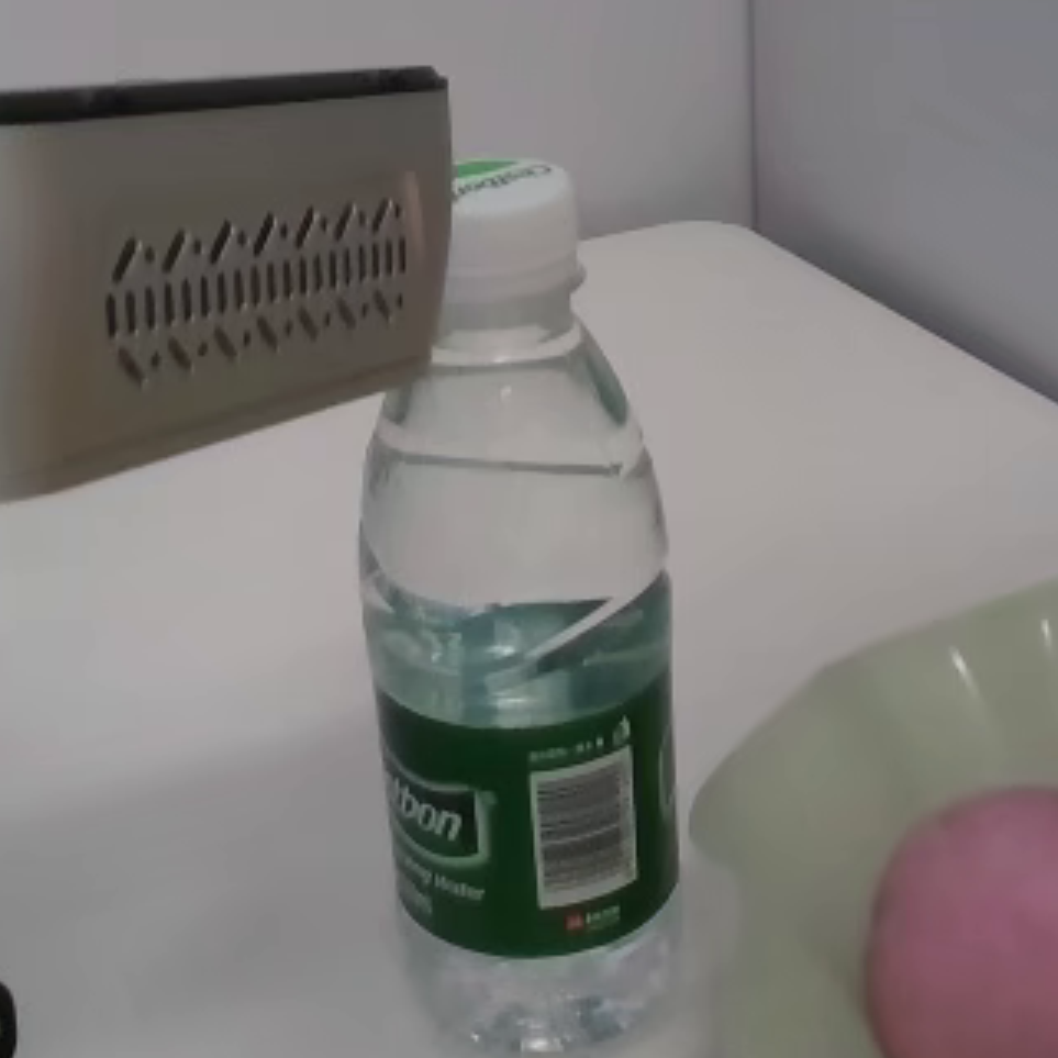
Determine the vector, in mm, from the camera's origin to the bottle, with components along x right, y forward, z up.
(0, 366, -7)
